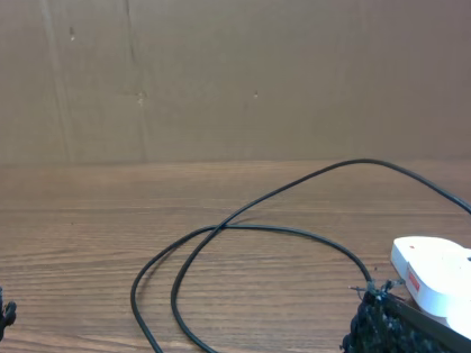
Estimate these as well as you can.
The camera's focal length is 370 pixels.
[INFO] the white adapter near [467, 295] forward separation from fingertips along the approach axis: 5.2 inches
[INFO] the white adapter near [467, 295] offset left or right of the gripper: right: 8.2 inches
